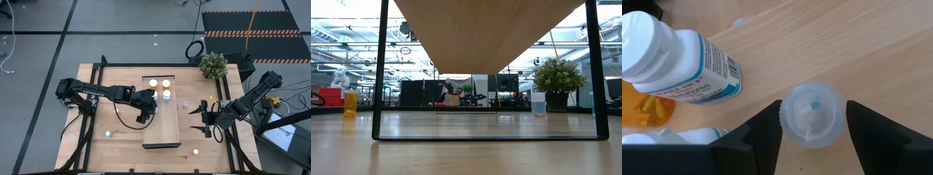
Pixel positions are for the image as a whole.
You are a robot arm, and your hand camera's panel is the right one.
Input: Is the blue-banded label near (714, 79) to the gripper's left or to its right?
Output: Left
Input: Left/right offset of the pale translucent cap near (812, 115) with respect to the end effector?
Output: 0.3 cm to the left
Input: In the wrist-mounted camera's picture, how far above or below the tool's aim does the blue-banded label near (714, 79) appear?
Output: 1.1 cm up
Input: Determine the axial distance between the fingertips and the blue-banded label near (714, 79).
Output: 2.7 cm
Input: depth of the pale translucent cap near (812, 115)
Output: 9.0 cm
